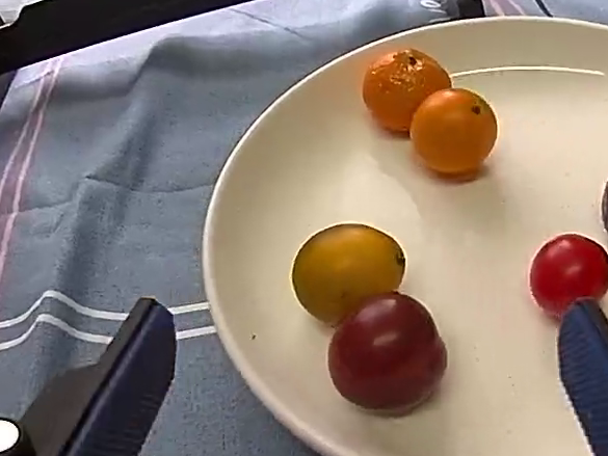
Seen from the wrist camera, is moving the orange at (452, 127) toward the red tomato at (573, 268) a move to the right or to the left?
right
Is the orange at (452, 127) less than 2 cm wide from edge to edge?
no
In the wrist camera image, which vertical direction is the orange at (452, 127) from the red tomato at (573, 268)? Reply with down or up.
up
